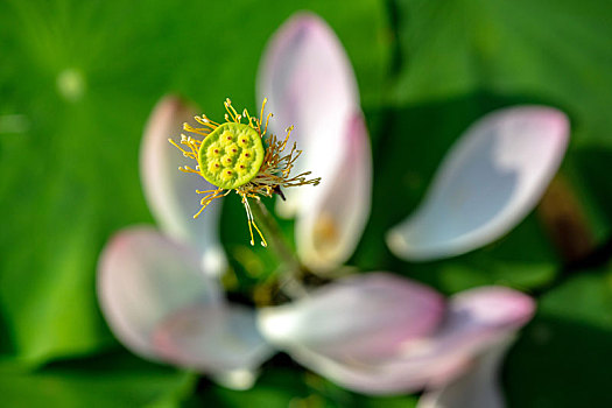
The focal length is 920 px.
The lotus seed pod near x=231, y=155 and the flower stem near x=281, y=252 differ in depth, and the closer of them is the lotus seed pod.
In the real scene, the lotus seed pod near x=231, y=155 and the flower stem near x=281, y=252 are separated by 11 cm, point to point.
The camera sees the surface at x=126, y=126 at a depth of 54 cm.
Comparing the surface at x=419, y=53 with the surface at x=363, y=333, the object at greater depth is the surface at x=419, y=53.
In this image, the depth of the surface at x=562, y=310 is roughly 54 cm.
